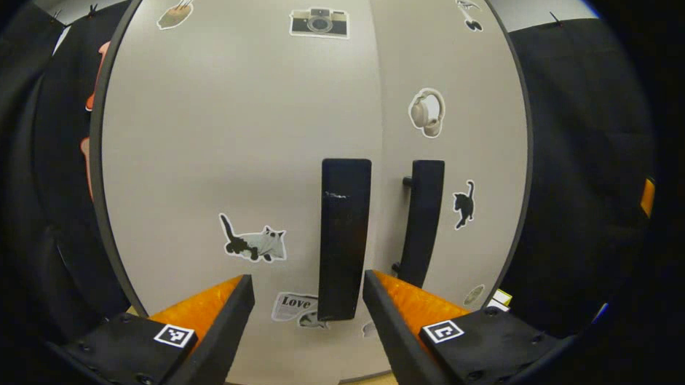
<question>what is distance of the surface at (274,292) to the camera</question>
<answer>21.2 cm</answer>
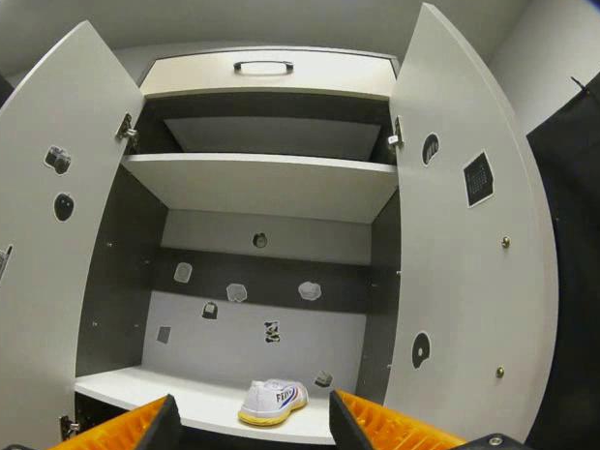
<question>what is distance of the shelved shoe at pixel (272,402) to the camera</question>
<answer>37.4 cm</answer>
